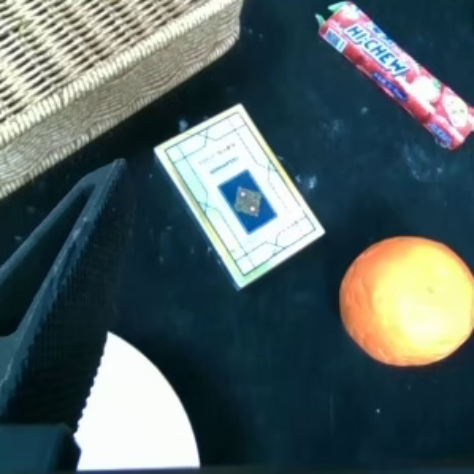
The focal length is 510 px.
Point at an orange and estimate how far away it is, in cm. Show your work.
Pixel: (408, 290)
Edges: (408, 237), (408, 365)
Apparent span = 365 - 237 = 128 px
True span ~ 6.5 cm
Depth = focal length * true span / apparent span = 510 * 6.5 / 128 = 25.9 cm
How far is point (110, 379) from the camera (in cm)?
23.6
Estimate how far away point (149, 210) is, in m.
0.303
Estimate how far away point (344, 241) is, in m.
0.322
